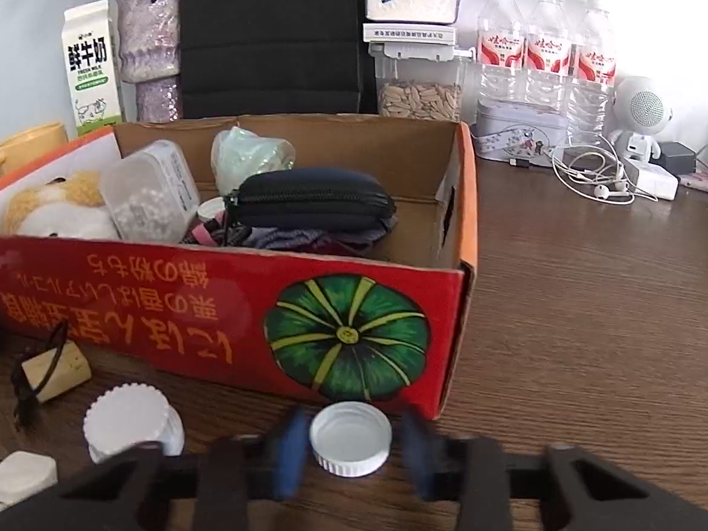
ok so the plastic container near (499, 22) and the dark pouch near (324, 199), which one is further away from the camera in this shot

The plastic container

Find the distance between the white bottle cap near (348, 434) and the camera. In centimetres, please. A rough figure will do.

16 centimetres

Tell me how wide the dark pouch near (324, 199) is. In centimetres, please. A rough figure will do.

3 centimetres

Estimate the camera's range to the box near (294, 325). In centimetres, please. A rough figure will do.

16 centimetres

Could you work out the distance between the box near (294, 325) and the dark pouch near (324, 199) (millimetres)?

61 millimetres

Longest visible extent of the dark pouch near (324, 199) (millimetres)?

73 millimetres

